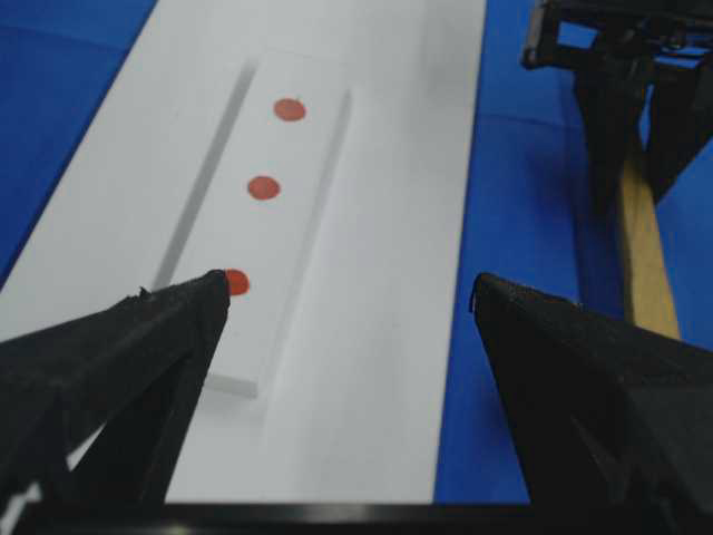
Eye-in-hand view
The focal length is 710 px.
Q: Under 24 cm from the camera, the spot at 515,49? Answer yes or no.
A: no
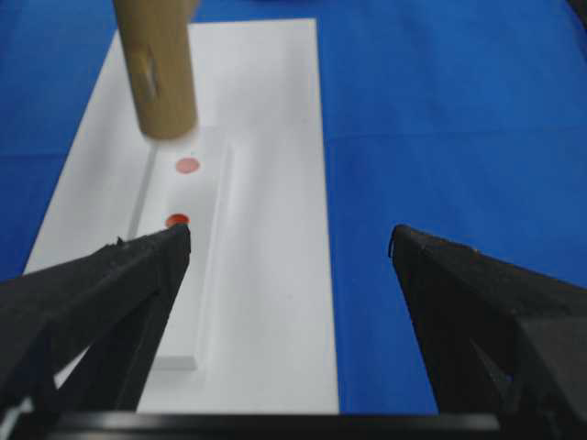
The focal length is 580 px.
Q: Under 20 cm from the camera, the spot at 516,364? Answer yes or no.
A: yes
